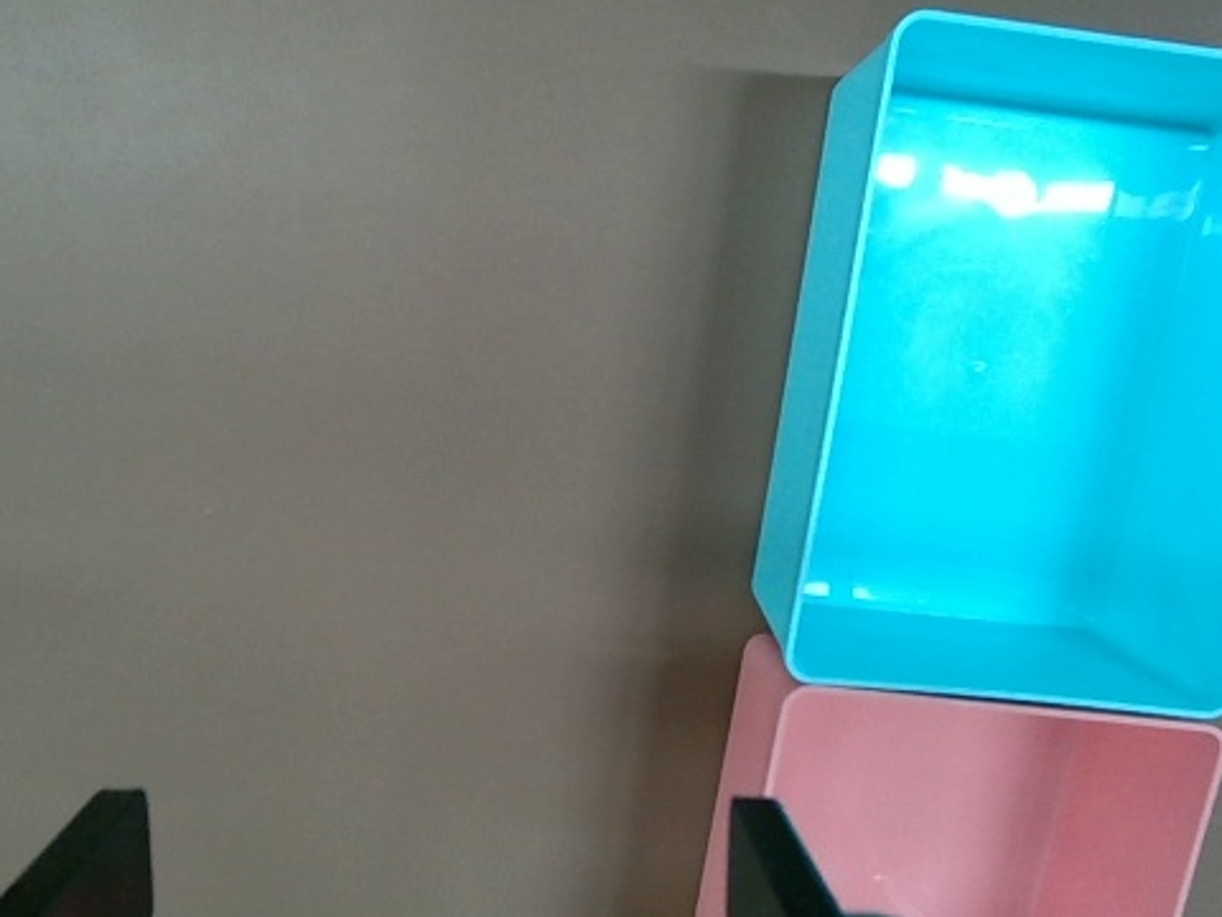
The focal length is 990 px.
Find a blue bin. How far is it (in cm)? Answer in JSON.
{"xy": [1057, 352], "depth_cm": 57.4}
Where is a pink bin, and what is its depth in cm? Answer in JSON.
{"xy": [1029, 831], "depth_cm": 63.2}
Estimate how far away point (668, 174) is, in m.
0.55
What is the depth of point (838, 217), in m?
0.50
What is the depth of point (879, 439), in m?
0.58
